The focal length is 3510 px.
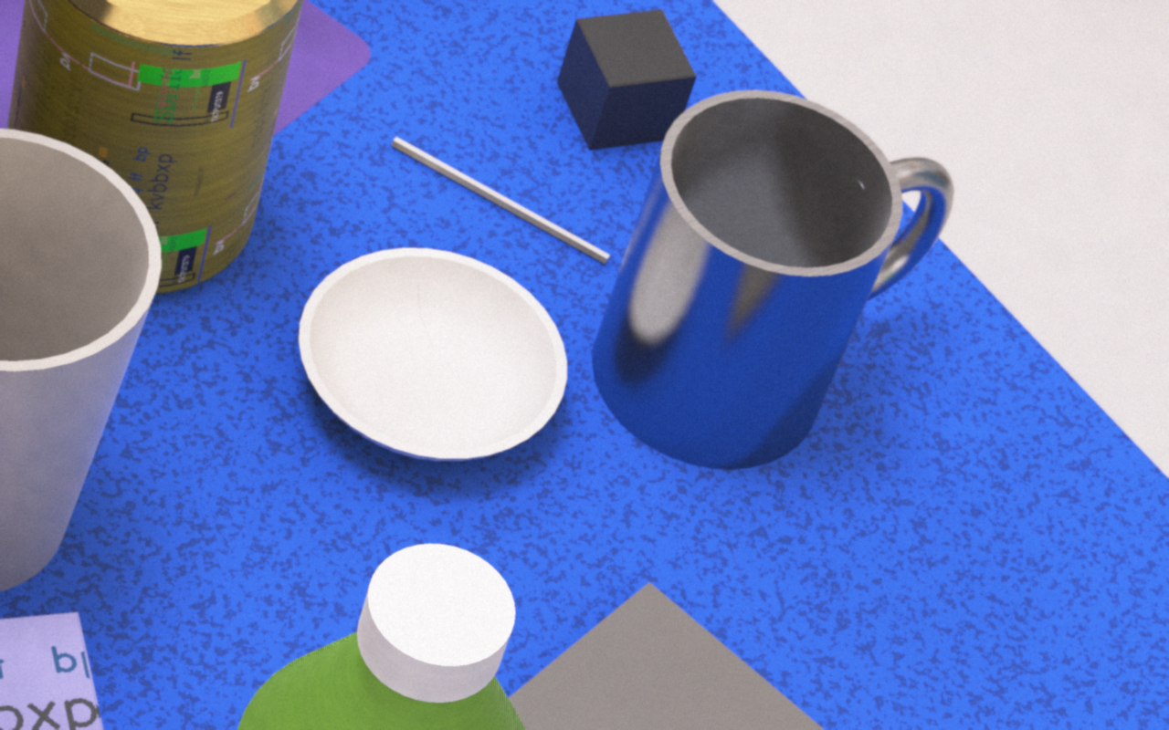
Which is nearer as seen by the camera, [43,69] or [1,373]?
[1,373]

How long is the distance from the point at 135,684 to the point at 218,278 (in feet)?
0.48

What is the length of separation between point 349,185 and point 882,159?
0.17m

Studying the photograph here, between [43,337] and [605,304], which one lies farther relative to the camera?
[605,304]

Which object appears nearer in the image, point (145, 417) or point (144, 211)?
point (144, 211)

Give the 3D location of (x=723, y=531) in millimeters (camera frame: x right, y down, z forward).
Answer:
(39, 47, 994)

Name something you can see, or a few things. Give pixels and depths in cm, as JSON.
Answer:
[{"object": "bowl", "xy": [432, 354], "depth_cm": 100.7}, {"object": "block", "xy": [625, 78], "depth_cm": 106.0}]

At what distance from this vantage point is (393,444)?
96.5 cm

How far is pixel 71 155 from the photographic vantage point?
2.898ft

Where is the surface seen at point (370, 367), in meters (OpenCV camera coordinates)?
(-0.061, 0.001, 0.999)

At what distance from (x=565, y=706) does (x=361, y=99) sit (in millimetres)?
229

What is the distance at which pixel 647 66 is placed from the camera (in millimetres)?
1066

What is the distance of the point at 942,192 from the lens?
1009mm

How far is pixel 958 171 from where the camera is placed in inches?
85.96

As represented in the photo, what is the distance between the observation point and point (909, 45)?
224.8cm

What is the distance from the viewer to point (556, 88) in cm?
109.3

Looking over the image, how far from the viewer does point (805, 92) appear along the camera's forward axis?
2198 mm
